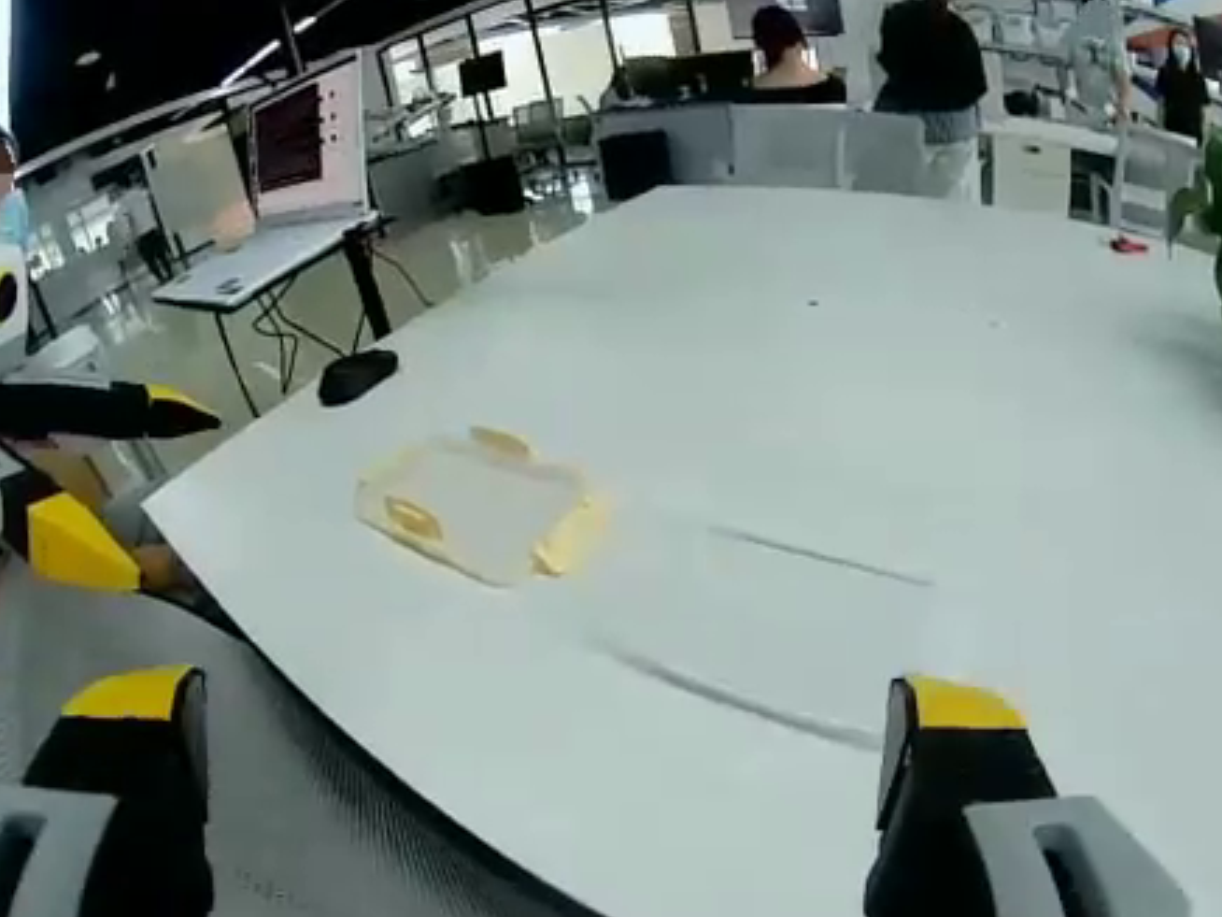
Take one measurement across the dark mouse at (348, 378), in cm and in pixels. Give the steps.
Actual size ≈ 9.3 cm
Opposite edges: (320, 388), (397, 362)
Size in pixels = sqrt((397 - 320)^2 + (388 - 362)^2) = 81 px
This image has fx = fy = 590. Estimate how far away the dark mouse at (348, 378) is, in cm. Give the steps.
Distance from the camera = focal length * actual size / size in pixels = 590 * 9.3 / 81 = 67.7 cm
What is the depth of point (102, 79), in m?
3.759
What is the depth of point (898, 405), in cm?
41.7
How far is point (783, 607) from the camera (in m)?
0.290
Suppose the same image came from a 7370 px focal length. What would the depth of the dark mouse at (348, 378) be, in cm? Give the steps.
Distance from the camera = focal length * actual size / size in pixels = 7370 * 9.3 / 81 = 846.2 cm
